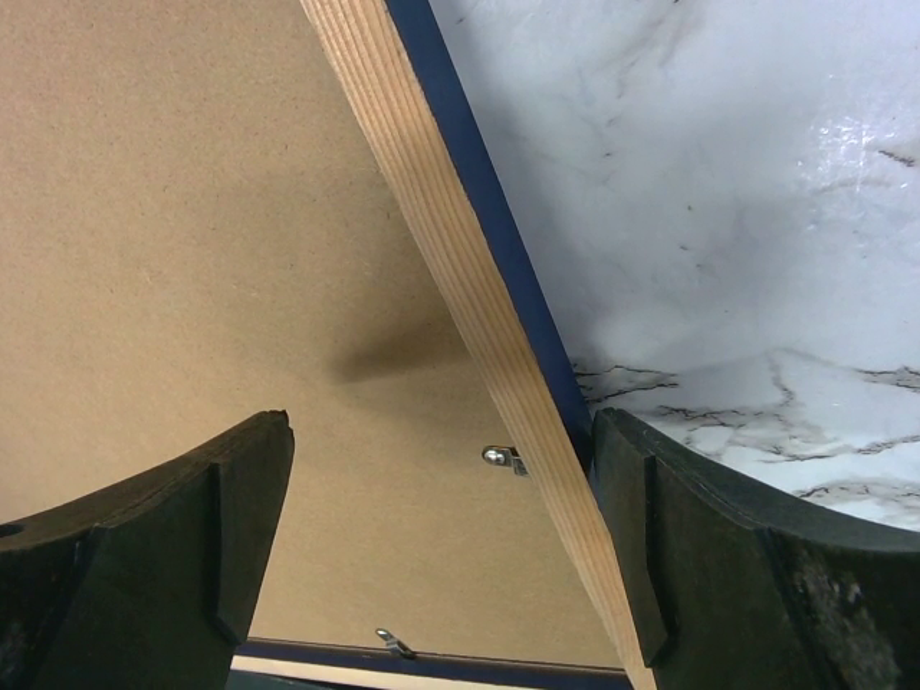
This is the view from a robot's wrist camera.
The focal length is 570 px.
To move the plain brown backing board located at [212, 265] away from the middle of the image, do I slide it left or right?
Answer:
Left.
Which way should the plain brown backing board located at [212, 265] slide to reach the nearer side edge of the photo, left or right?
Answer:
Left.
